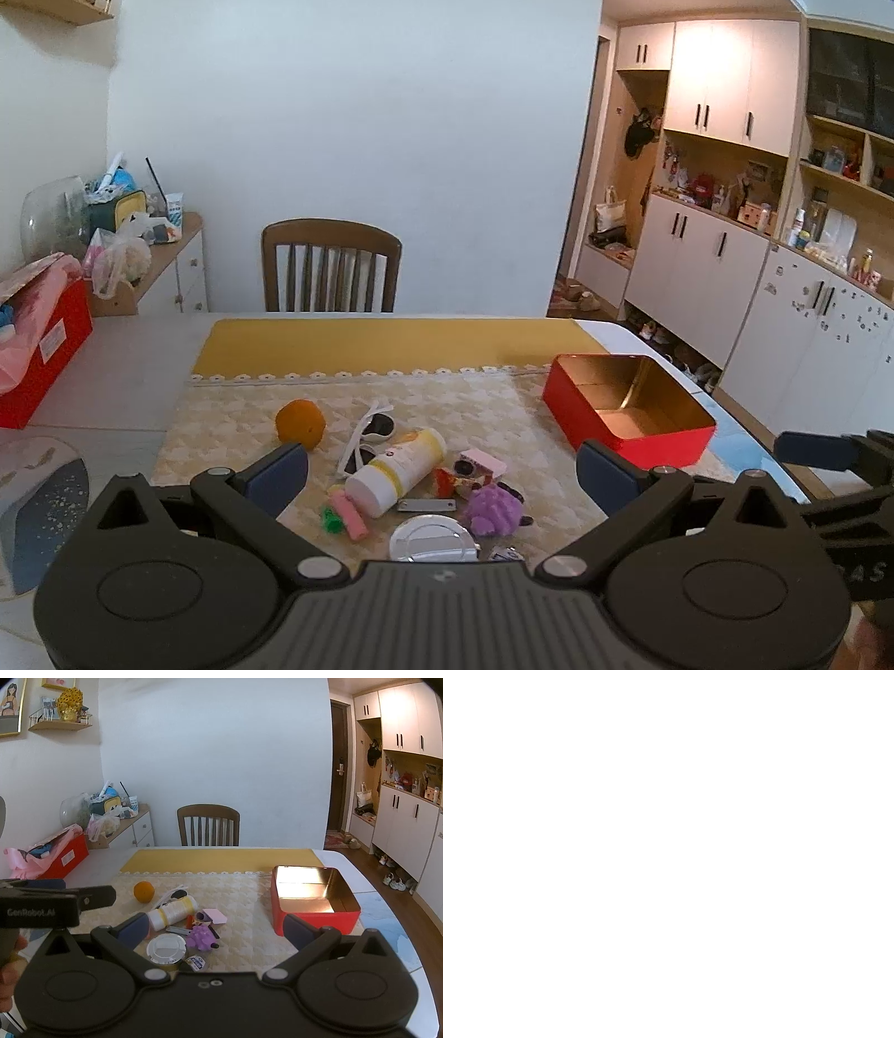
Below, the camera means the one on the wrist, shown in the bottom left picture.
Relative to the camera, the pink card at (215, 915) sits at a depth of 42.7 cm.
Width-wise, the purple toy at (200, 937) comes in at 5.3 cm.
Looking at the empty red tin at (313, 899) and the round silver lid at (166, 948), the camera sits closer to the round silver lid.
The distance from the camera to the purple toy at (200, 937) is 35.0 cm.
